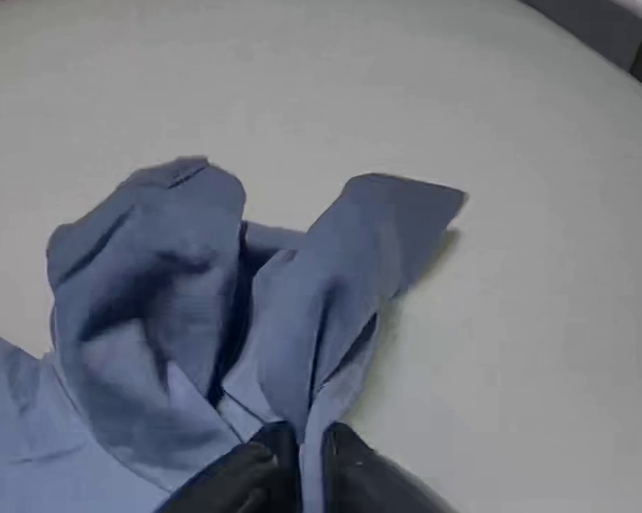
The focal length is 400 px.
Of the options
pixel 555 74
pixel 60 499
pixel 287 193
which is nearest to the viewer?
pixel 60 499

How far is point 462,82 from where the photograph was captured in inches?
12.40

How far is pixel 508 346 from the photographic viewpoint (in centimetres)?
15.8

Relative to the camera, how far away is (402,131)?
25.5 centimetres

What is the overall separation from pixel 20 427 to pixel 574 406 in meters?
0.21

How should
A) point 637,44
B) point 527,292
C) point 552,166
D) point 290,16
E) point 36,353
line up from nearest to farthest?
point 36,353
point 527,292
point 552,166
point 290,16
point 637,44

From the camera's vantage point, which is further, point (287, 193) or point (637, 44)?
point (637, 44)

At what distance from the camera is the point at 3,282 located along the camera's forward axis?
163 mm

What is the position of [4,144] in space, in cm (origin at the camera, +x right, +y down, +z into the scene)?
(-24.3, -8.5, 24.1)

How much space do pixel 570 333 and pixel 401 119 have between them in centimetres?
17.7

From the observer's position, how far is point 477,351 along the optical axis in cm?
15.7

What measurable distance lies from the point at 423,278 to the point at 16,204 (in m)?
0.23

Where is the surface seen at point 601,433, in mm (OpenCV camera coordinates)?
(116, 74, 131)

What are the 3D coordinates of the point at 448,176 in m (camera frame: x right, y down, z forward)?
(0.075, -0.047, 0.227)

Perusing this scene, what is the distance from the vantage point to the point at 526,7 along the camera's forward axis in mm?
562

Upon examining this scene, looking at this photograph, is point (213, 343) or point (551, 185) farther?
point (551, 185)

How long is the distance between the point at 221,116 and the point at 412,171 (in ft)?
0.43

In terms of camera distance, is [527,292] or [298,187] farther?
[298,187]

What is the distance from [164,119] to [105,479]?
8.97 inches

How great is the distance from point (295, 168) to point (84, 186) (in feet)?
0.41

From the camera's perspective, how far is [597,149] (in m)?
0.27

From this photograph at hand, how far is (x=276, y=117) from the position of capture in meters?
0.26

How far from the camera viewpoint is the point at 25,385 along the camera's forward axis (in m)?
0.12
